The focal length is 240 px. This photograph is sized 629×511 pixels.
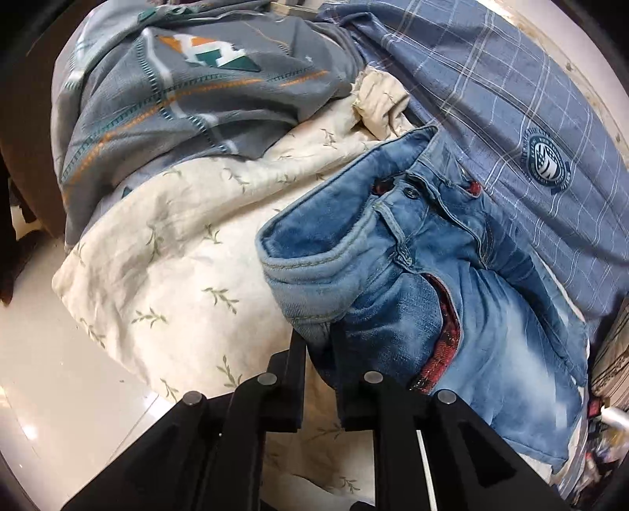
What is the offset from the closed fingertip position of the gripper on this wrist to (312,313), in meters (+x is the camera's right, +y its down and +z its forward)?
(0.000, -0.015, -0.018)

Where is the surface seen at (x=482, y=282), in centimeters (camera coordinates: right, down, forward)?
(18.7, 1.2, 22.2)

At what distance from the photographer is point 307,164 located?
0.21m

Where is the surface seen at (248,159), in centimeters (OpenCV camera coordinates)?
(-5.9, -10.2, 20.2)

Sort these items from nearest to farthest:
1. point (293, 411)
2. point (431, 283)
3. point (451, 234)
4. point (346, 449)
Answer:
point (293, 411), point (346, 449), point (431, 283), point (451, 234)

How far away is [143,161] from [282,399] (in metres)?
0.19

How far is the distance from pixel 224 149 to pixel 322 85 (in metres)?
0.14

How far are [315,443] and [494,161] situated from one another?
1.804 ft

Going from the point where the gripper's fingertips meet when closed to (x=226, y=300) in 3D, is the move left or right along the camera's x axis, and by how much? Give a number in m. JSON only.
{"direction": "left", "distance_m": 0.057}

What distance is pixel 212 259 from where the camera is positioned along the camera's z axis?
16.3 cm

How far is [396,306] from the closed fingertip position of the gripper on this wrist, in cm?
5.9

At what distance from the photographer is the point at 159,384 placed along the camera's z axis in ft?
0.39

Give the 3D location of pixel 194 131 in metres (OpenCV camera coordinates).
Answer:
(-0.095, -0.112, 0.156)

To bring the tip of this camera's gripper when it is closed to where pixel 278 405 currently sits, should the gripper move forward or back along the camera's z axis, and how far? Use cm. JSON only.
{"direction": "back", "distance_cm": 6.2}

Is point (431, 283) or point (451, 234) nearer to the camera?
point (431, 283)

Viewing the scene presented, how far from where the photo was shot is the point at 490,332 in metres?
0.19

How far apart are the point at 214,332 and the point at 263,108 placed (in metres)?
0.20

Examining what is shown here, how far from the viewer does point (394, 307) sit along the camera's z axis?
150mm

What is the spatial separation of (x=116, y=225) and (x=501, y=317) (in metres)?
0.35

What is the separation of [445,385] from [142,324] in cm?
21.6

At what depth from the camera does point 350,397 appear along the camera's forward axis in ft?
0.23

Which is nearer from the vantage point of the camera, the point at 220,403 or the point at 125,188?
the point at 220,403

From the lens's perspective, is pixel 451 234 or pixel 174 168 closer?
pixel 174 168

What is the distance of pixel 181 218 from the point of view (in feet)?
0.51

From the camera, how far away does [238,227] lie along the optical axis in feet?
0.60

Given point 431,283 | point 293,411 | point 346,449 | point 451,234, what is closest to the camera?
point 293,411

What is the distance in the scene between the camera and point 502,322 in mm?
198
